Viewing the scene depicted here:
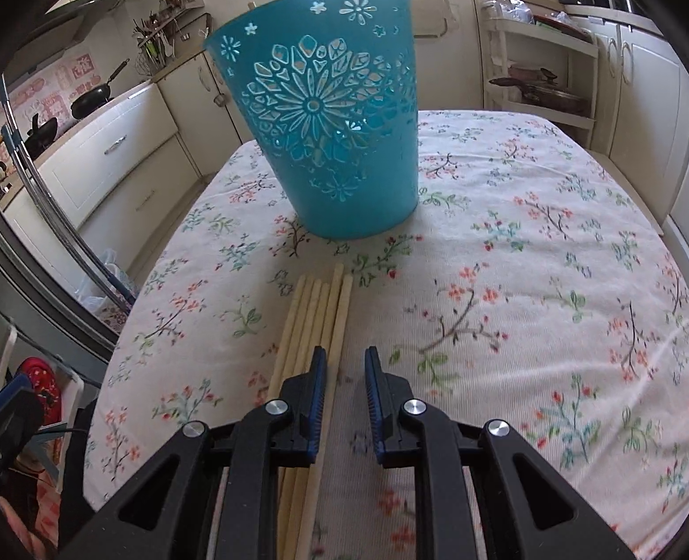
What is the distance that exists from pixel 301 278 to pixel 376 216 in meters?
0.06

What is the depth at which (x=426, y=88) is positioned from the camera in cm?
80.6

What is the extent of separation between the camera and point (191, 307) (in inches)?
7.11

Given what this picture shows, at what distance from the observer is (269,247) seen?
0.671 ft

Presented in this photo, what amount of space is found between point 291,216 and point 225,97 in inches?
46.29

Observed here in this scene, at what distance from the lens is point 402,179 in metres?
0.16

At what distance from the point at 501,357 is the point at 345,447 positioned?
85mm

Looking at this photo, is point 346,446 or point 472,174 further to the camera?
point 472,174

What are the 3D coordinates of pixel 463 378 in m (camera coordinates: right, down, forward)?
(0.055, 0.045, 0.111)

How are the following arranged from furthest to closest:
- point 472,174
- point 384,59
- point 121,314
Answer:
point 121,314, point 472,174, point 384,59

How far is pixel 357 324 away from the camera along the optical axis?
0.14m

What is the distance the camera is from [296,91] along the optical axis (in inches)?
4.09

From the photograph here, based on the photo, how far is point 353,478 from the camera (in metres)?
0.09

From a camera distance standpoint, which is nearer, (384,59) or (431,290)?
(384,59)

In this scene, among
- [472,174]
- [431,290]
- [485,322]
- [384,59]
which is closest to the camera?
[384,59]

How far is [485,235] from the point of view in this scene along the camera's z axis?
164 millimetres

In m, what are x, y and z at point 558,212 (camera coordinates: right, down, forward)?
(0.170, -0.056, 0.162)

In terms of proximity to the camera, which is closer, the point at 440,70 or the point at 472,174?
the point at 472,174

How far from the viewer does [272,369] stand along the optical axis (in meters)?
0.14

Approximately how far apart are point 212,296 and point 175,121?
1456mm

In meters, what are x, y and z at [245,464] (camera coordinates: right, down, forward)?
(-0.024, 0.044, 0.051)

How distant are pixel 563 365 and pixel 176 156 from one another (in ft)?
5.32

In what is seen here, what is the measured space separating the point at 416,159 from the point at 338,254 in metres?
0.09
